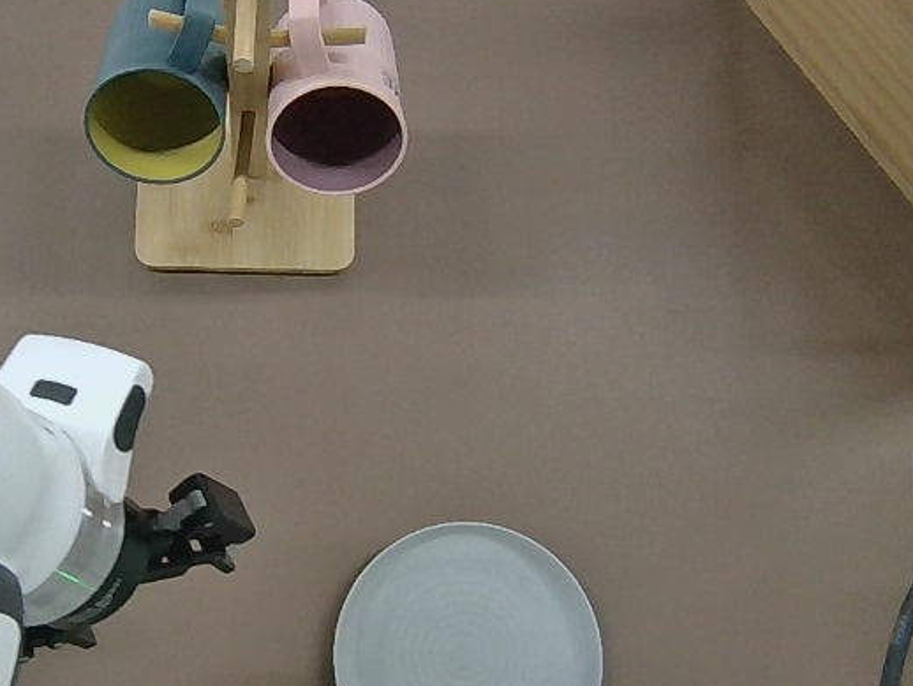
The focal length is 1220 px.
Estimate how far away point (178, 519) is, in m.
0.616
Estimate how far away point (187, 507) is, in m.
0.617
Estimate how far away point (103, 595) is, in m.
0.564
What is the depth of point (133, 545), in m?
0.576
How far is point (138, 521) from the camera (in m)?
0.591
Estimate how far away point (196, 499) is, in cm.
61.5
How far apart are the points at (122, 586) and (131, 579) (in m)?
0.007
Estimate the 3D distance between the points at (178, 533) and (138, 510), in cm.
5.8
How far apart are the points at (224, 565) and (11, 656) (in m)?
0.250
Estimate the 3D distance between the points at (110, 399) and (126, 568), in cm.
8.7
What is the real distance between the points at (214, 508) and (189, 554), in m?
0.045
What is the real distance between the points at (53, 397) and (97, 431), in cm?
2.8
